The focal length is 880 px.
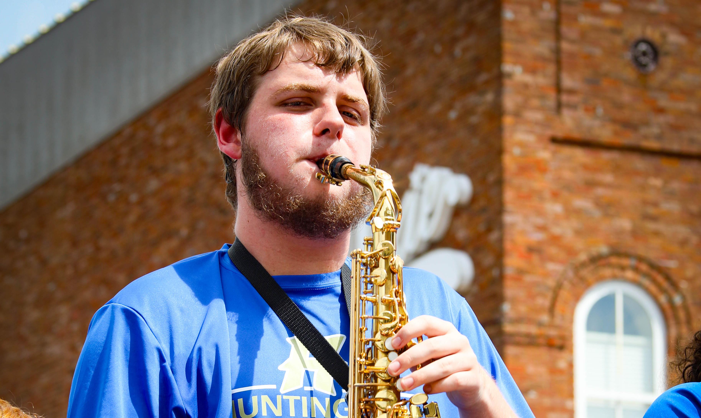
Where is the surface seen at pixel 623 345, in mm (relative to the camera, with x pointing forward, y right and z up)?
(9148, 2828, -1417)

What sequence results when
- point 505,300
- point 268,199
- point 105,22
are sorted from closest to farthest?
point 268,199 → point 505,300 → point 105,22

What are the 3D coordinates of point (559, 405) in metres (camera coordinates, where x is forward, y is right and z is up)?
(8.59, 2.03, -1.91)

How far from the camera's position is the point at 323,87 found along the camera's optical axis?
8.11ft

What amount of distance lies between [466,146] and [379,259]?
7286mm

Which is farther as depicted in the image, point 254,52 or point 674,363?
point 674,363

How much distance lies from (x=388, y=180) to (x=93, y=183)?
44.0 ft

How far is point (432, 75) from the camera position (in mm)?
10180

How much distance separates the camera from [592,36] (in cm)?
962

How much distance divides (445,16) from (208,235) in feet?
15.7

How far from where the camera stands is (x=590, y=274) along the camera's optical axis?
9141 mm

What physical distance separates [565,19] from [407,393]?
26.3 ft

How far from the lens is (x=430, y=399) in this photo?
2.35 meters

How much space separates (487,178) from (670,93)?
2370mm

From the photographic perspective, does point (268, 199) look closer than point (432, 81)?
Yes

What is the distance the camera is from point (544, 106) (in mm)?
9352

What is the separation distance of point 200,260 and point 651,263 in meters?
7.70

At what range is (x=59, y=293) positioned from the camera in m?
15.3

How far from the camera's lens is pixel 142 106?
14539mm

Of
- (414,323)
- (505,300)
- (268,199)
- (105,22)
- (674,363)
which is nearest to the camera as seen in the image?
(414,323)

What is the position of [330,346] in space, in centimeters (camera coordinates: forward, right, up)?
(227, -5, -35)

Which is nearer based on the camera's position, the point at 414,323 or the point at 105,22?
the point at 414,323

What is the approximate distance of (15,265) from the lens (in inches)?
650
